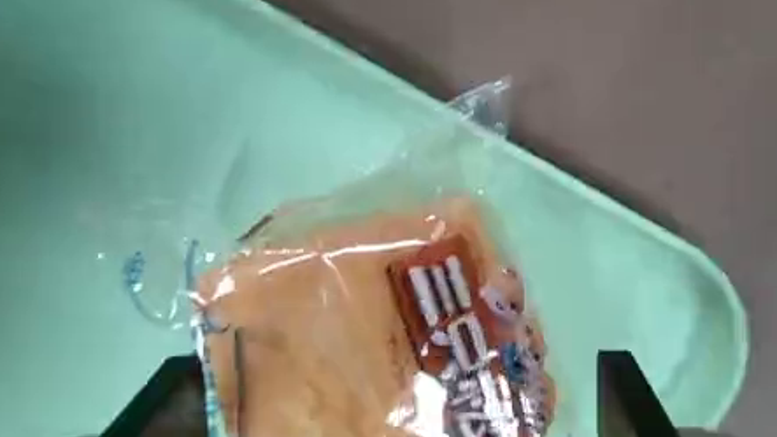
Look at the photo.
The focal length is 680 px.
Prompt: Determine the vertical component, in the gripper camera image, of the tray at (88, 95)'s offset from the gripper's pointing line. Give it in cm. A rough figure will do. Format: JSON Count down as positive.
Response: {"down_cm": -6}

Prompt: With respect to the gripper, is the tray located on the left or on the right? Format: JSON
Response: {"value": "left"}

